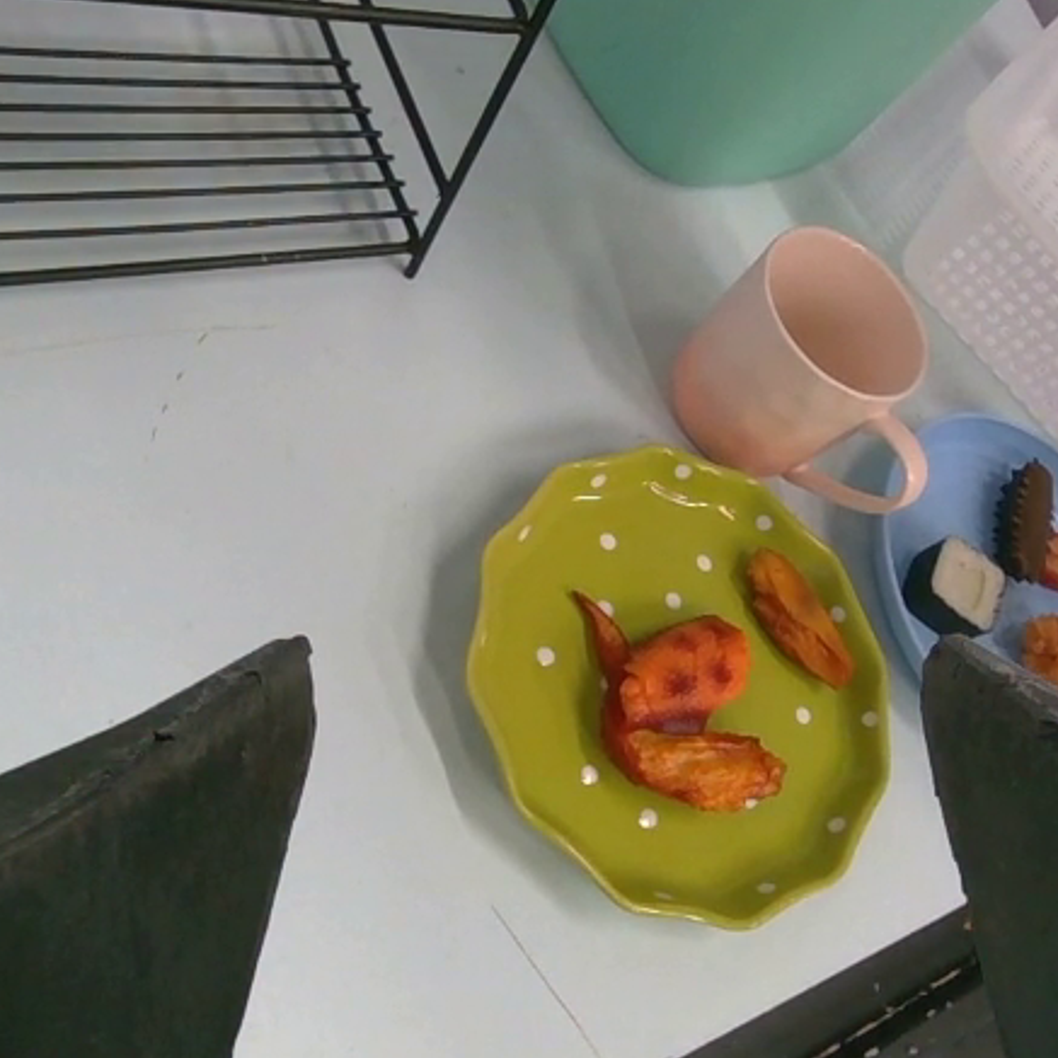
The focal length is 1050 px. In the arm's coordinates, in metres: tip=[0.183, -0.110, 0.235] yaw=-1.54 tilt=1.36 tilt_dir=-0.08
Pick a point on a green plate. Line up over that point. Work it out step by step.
Green plate: pixel (645, 524)
Spot straight below the gripper: (293, 873)
Offset right in the picture ≈ 0.127 m
Offset up in the picture ≈ 0.153 m
Picture right, in the arm's axes = (cos(yaw), sin(yaw)) = (cos(-1.54), sin(-1.54)) = (0.031, -1.000)
Picture up, in the arm's axes = (-sin(yaw), cos(yaw)) = (1.000, 0.031)
Move = offset right * picture right + offset up * picture up = 0.127 * (0.031, -1.000) + 0.153 * (1.000, 0.031) = (0.157, -0.122) m
Goal = tip + move = (0.183, -0.110) + (0.157, -0.122) = (0.340, -0.232) m
Length of the move = sqrt(0.157^2 + (-0.122)^2) = 0.199 m
Lined up already (within 0.02 m)? 0.199 >= 0.02, so no
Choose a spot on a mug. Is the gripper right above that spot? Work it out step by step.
Mug: pixel (836, 318)
Spot straight below the gripper: (293, 873)
Offset right in the picture ≈ 0.205 m
Offset up in the picture ≈ 0.259 m
Picture right, in the arm's axes = (cos(yaw), sin(yaw)) = (cos(-1.54), sin(-1.54)) = (0.031, -1.000)
Picture up, in the arm's axes = (-sin(yaw), cos(yaw)) = (1.000, 0.031)
Move = offset right * picture right + offset up * picture up = 0.205 * (0.031, -1.000) + 0.259 * (1.000, 0.031) = (0.265, -0.197) m
Goal = tip + move = (0.183, -0.110) + (0.265, -0.197) = (0.448, -0.307) m
Length of the move = sqrt(0.265^2 + (-0.197)^2) = 0.330 m
Lined up (within 0.02 m)? 0.330 >= 0.02, so no
